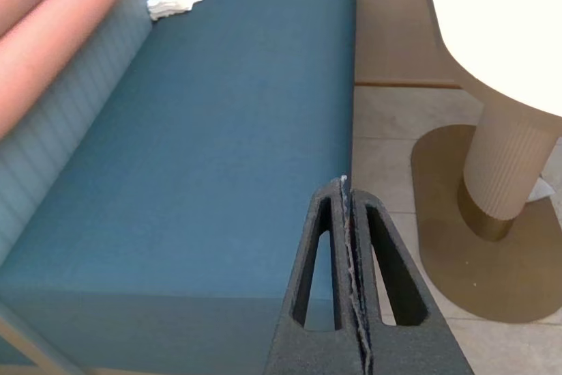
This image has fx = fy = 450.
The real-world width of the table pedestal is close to 39.8 cm.
